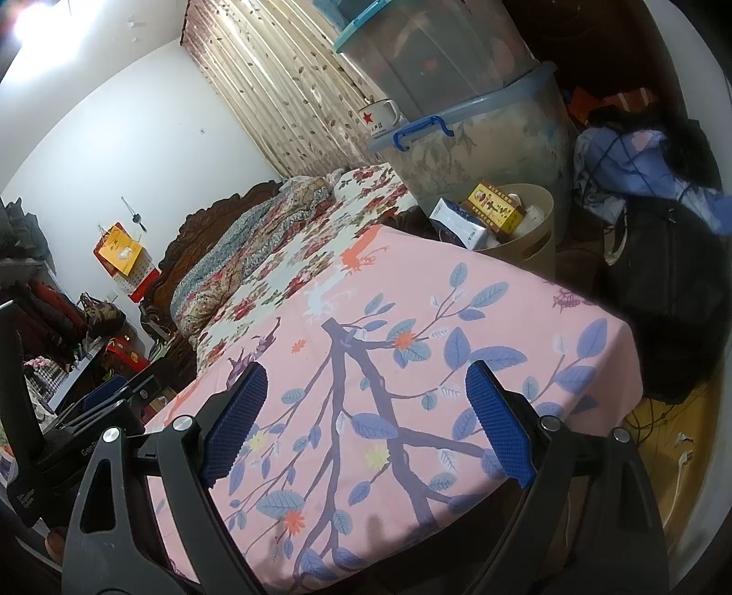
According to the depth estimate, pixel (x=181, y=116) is 187 cm from the camera.
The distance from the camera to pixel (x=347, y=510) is 19 cm.
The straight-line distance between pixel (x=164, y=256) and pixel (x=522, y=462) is 271 cm.
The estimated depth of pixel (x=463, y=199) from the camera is 64 cm.
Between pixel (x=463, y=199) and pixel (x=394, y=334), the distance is 45 cm.
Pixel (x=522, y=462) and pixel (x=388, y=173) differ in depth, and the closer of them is pixel (x=522, y=462).
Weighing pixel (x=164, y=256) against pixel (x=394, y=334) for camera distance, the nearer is pixel (x=394, y=334).
